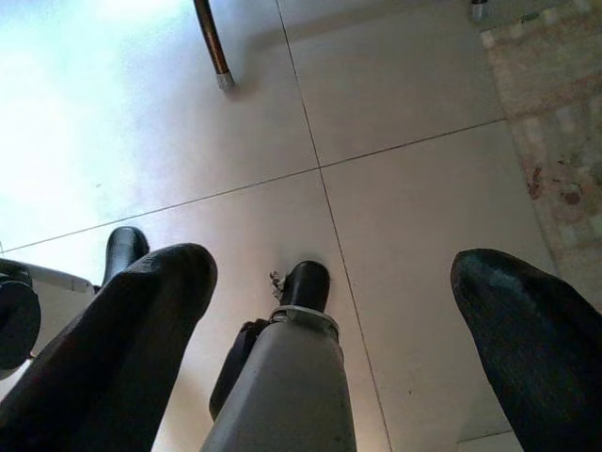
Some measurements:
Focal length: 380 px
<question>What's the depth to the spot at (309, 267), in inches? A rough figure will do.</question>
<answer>Somewhere near 24 in.</answer>
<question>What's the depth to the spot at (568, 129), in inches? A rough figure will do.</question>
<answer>Somewhere near 24 in.</answer>
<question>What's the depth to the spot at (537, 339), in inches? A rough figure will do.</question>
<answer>Somewhere near 3 in.</answer>
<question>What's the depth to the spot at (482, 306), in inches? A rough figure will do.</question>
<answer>Somewhere near 3 in.</answer>
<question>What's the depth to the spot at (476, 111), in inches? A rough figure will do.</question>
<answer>Somewhere near 24 in.</answer>
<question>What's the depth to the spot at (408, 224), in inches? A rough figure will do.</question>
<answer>Somewhere near 24 in.</answer>
